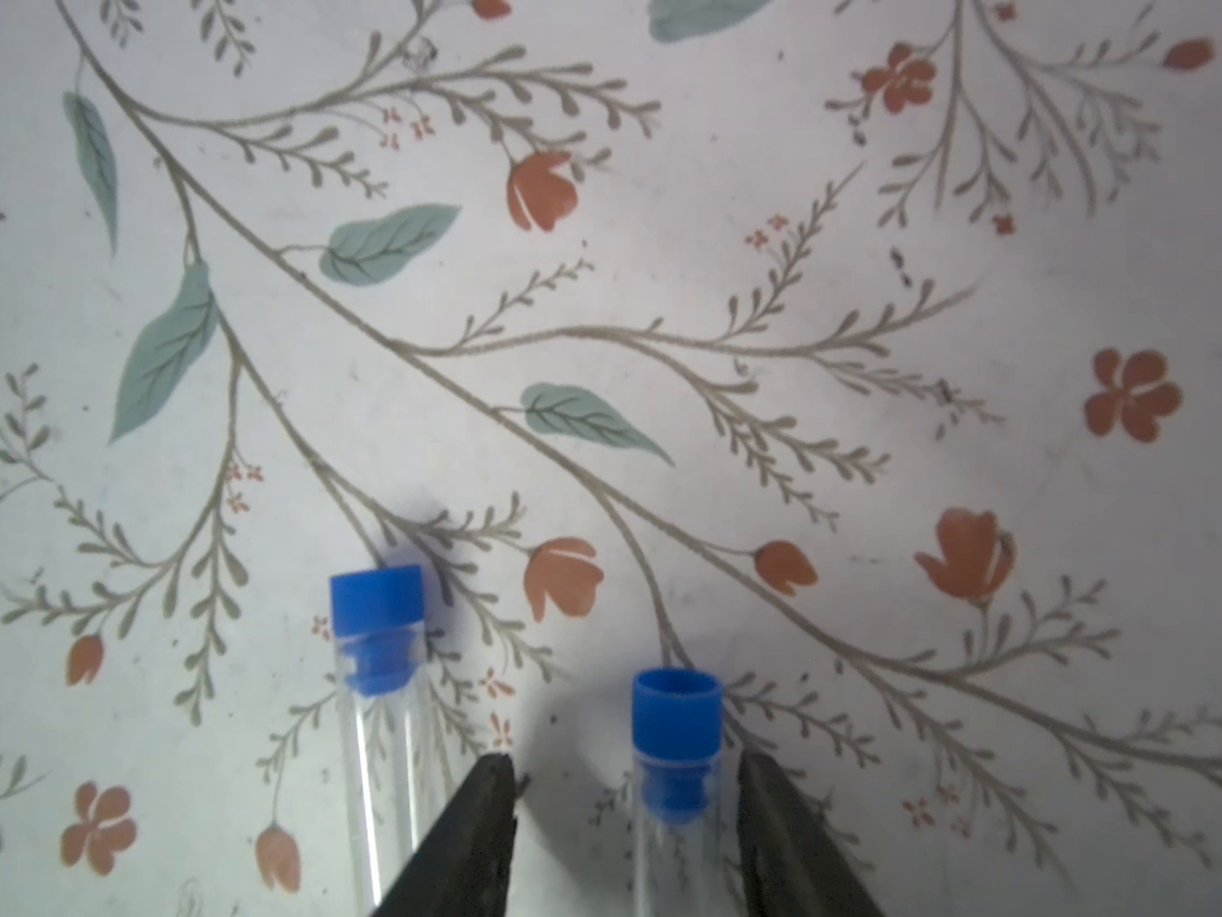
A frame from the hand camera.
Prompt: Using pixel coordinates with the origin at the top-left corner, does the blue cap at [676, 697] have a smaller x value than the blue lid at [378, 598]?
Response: No.

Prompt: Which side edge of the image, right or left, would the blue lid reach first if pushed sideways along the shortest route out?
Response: Left.

